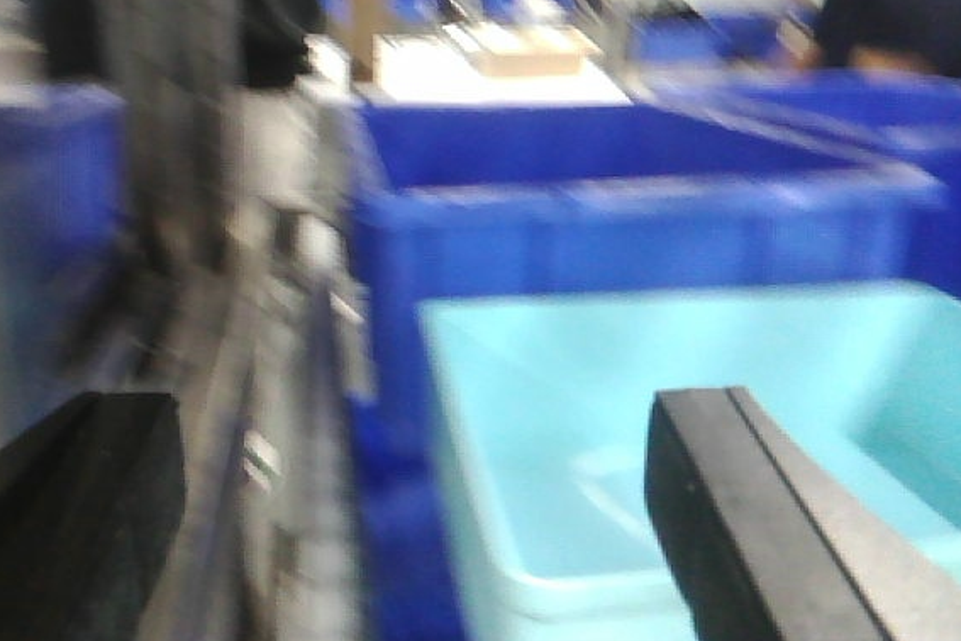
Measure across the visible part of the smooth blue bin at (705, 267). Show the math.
Real size ≈ 35.7 cm
Endpoints: (367, 283), (904, 259)
Size in pixels = √((904 - 367)² + (283 - 259)²) = 538 px
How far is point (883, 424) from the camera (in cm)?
52.0
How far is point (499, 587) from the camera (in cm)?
29.2
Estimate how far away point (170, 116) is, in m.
0.863
